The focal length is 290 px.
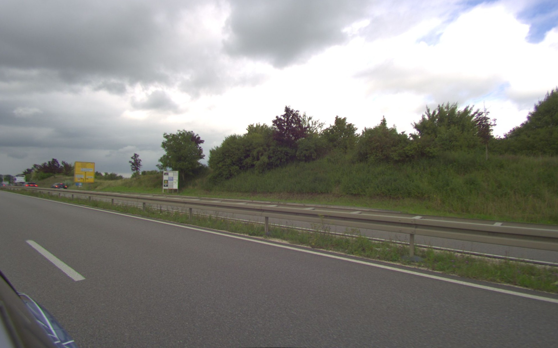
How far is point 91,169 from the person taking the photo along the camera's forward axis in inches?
2502

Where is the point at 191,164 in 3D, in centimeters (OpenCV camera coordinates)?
(-1285, -122, 4489)

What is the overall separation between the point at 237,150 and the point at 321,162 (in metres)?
12.4

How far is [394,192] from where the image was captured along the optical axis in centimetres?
2303

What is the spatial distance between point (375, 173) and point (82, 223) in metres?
22.9

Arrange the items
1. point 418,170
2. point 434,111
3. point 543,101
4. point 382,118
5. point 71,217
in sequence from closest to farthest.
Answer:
point 71,217
point 418,170
point 543,101
point 434,111
point 382,118

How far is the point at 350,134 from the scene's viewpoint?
130 feet

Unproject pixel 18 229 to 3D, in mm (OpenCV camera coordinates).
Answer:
(-7623, 1649, 8636)

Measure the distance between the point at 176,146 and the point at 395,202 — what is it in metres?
32.2

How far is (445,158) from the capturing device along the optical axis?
2448 cm

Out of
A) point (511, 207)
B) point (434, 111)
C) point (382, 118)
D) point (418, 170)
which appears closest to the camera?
point (511, 207)

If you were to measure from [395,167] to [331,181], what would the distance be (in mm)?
6003

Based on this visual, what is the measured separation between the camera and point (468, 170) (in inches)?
872

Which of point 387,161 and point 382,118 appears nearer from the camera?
point 387,161

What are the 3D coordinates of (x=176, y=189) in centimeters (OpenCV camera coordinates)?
(-1444, 234, 4252)

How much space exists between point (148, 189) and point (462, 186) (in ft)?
157

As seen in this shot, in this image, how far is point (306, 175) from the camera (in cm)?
3181

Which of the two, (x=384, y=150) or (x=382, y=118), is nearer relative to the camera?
(x=384, y=150)

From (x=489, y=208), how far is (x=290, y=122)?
2384 cm

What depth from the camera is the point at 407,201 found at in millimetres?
21918

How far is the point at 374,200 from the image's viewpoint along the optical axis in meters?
23.8

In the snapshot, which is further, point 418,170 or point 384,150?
point 384,150

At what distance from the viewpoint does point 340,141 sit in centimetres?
3809
